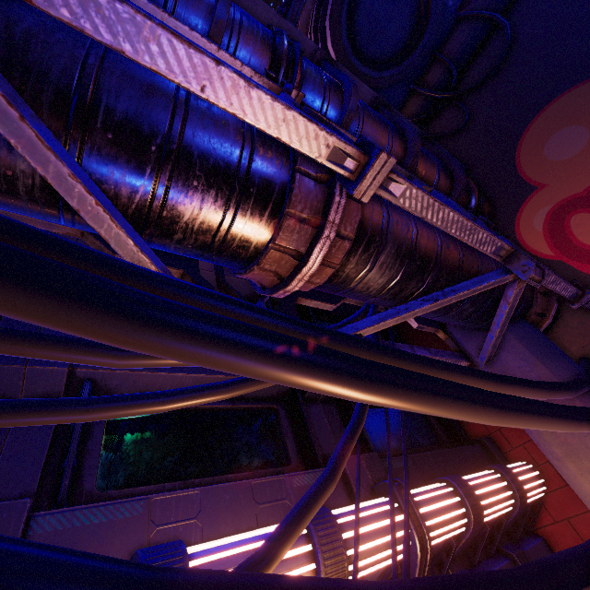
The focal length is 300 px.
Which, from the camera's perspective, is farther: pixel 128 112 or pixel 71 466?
pixel 71 466

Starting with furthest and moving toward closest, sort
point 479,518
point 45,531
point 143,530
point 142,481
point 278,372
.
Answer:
1. point 479,518
2. point 142,481
3. point 143,530
4. point 45,531
5. point 278,372

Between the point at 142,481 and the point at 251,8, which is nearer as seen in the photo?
the point at 142,481

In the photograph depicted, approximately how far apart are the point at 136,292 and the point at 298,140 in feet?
4.91

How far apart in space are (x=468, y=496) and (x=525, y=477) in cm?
257

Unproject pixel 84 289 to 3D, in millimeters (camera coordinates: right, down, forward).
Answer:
(-557, -13, 780)

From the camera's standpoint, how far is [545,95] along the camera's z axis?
6652mm

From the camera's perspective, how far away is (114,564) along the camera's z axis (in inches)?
30.5

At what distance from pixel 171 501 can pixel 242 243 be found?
3288mm

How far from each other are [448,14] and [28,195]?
1159cm

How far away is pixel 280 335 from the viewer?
1050 millimetres

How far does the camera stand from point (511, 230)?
670cm

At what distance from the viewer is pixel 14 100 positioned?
128cm

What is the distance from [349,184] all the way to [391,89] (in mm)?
9481

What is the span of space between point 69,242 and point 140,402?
883 millimetres

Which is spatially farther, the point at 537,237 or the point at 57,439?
the point at 537,237

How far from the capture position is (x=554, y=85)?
21.5 ft

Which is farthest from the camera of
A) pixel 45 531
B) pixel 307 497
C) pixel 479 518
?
pixel 479 518

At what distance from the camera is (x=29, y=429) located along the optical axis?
146 inches

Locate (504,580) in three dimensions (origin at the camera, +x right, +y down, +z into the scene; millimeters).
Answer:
(932, 1268, 1311)

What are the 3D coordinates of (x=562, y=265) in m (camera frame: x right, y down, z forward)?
(5.28, -0.59, 5.81)

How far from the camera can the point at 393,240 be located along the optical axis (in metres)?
3.09

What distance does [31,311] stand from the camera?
29.2 inches
